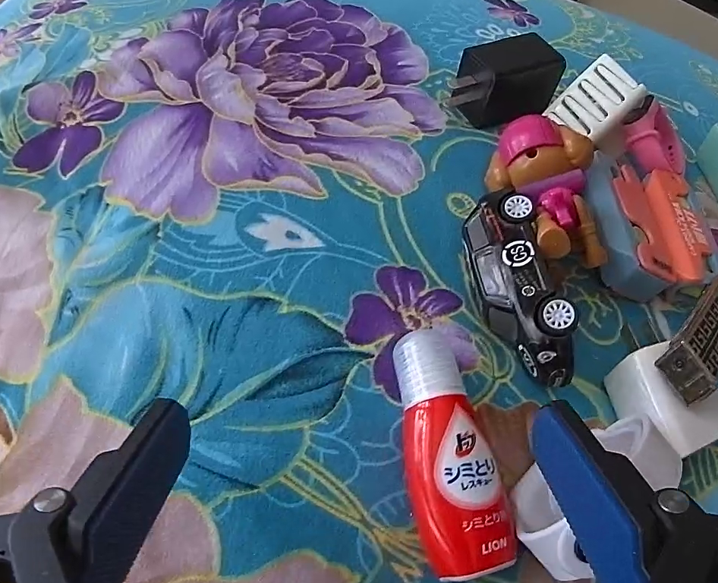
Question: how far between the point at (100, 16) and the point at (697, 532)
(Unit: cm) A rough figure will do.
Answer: About 41 cm apart.

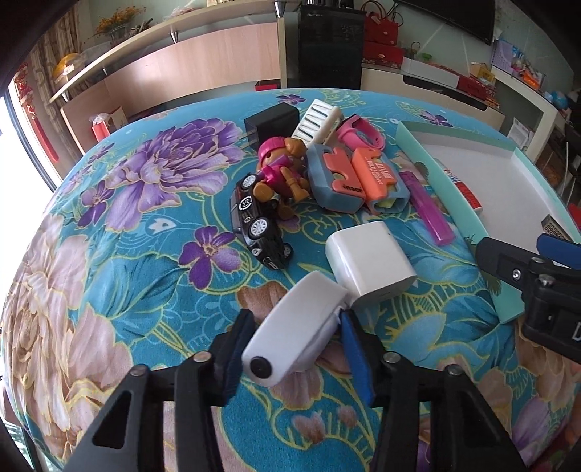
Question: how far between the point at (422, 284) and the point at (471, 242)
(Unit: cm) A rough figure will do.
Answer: About 6 cm apart.

